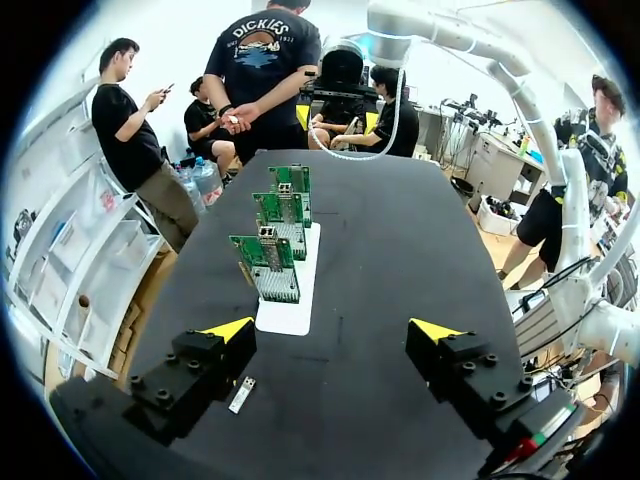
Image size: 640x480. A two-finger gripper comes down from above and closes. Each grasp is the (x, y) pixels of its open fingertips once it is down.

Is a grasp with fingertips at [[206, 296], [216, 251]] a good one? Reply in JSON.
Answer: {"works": false, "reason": "misses"}

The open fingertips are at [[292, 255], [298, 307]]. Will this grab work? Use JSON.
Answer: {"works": false, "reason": "finger_hits_object"}

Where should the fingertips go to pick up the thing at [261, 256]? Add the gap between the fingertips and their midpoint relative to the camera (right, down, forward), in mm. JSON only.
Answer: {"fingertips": [[225, 252], [298, 251]], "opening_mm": 79, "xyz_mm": [-71, 7, 206]}

